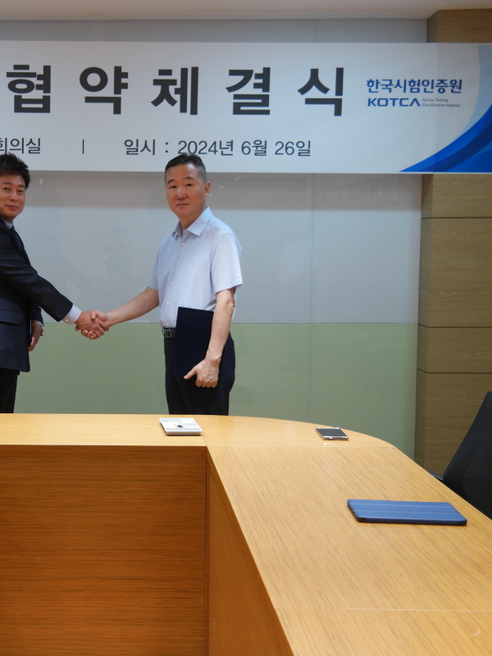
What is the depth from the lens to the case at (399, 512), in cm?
235.9
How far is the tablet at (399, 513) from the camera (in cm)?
235.9
